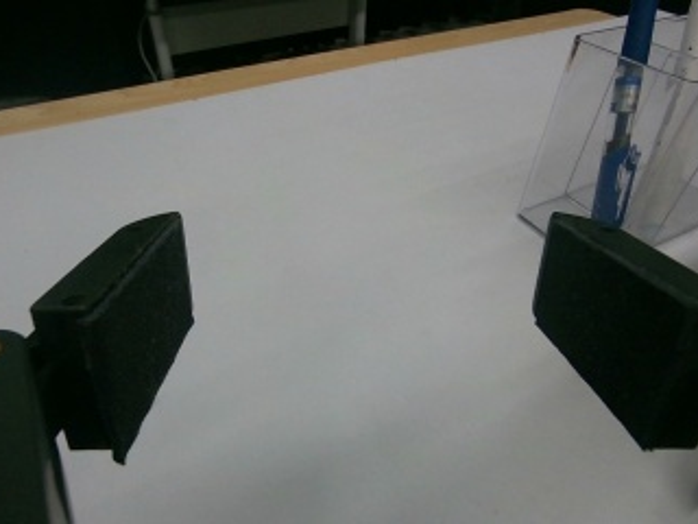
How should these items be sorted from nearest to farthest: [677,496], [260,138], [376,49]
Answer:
[677,496]
[260,138]
[376,49]

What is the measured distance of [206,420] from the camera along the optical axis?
0.611ft

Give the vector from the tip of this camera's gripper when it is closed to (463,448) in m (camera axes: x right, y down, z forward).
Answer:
(0.039, 0.070, 0.071)

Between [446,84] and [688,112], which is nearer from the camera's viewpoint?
[688,112]

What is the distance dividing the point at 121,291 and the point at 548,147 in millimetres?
236

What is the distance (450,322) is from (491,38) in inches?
19.12

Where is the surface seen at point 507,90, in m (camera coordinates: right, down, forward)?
(0.141, -0.153, 0.427)

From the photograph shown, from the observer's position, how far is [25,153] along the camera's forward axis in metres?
0.326

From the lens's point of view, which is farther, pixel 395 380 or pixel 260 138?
pixel 260 138

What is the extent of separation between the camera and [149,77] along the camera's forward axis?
1.761m

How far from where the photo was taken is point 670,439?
82 mm

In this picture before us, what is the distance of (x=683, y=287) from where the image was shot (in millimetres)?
78

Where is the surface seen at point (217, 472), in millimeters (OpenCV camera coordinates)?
(-49, 78, 172)

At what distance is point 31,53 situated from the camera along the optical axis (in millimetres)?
1667

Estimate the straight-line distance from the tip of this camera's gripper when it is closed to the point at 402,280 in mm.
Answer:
139

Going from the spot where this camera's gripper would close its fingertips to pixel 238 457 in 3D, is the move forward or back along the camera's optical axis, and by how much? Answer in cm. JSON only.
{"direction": "forward", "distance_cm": 6.4}

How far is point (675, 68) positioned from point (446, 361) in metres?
0.175

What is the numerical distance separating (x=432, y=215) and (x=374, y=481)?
165 mm

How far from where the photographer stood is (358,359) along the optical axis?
0.211m

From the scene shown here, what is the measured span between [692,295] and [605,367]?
0.023m

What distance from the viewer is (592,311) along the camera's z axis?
94 millimetres

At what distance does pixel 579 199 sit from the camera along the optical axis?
0.245 meters

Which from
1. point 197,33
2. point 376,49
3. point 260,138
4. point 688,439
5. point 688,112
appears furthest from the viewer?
point 197,33

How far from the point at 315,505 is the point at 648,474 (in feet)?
0.407

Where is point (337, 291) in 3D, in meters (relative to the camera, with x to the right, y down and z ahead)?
(-0.006, 0.015, 0.241)

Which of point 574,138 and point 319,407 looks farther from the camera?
point 574,138

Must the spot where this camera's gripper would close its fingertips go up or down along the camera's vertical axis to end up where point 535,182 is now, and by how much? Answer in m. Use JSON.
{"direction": "up", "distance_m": 0.046}
